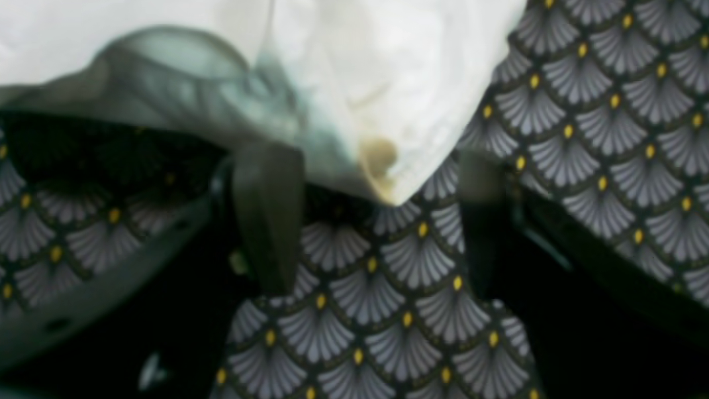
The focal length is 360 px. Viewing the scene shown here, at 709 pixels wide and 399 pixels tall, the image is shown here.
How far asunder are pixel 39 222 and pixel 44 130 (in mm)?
40

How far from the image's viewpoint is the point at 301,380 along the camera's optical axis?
6.10 inches

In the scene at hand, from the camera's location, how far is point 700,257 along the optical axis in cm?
15.3

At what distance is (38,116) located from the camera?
16.9 centimetres

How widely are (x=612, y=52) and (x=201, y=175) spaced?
0.197 meters

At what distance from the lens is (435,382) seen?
0.152 m

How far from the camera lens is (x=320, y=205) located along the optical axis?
0.530 ft

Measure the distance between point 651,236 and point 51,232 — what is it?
0.869 ft

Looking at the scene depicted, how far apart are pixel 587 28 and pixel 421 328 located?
0.523 feet

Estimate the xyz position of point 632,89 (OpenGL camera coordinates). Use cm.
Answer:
(13.0, 5.2, -16.0)

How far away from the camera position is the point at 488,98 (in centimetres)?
16.3

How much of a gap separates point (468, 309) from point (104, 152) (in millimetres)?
173

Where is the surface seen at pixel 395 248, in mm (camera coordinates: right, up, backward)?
(18, -22, -159)

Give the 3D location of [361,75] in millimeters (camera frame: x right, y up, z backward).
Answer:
(3, 53, -156)

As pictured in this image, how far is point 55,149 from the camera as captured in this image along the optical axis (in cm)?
16.7

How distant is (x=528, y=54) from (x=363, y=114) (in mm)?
84

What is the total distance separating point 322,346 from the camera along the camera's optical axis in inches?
6.14

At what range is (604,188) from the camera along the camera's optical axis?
0.157 metres
